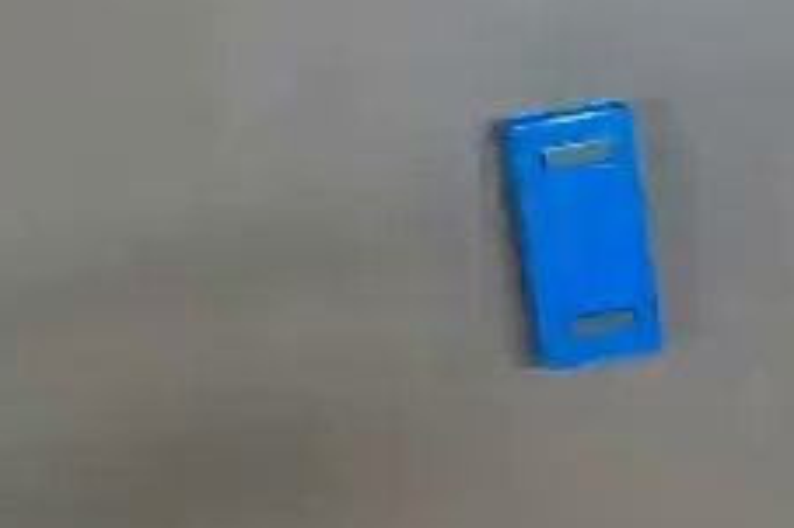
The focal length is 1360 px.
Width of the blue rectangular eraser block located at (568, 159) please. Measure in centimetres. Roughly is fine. The blue rectangular eraser block located at (568, 159): about 5 centimetres.
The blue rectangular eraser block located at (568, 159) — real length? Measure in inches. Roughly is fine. About 4 inches.
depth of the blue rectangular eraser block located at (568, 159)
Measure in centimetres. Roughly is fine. It's about 56 centimetres away.
